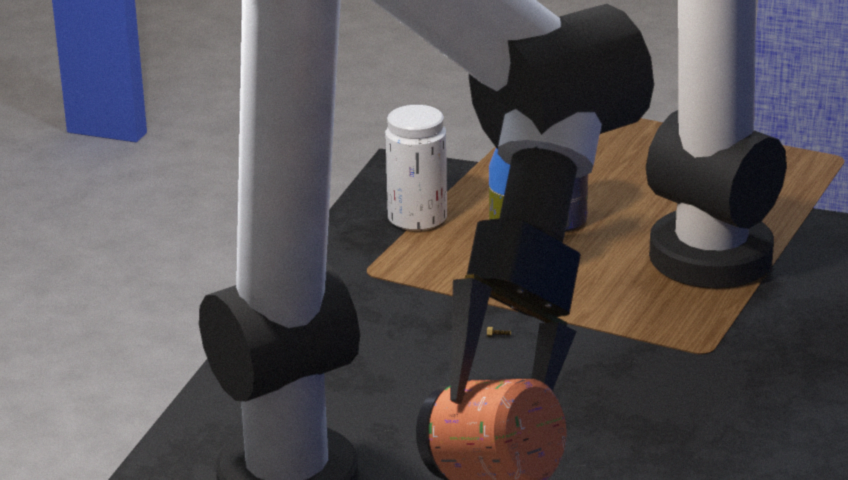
Query: Depth estimate for the jar at <492, 431>, please.
Result: Approximately 148 cm
Query: Camera distance of pixel <616, 453>?
Result: Approximately 196 cm
Query: Identify the one closer to the camera: pixel <692, 433> or pixel <425, 188>.
Result: Pixel <692, 433>
Query: Which one is more in the foreground, pixel <132, 371> or pixel <682, 216>?
Result: Pixel <682, 216>
Query: Where along the depth axis is pixel <753, 213>, counting from the camera?
Result: Approximately 221 cm
Query: Find the depth of pixel <646, 307>.
Result: Approximately 220 cm
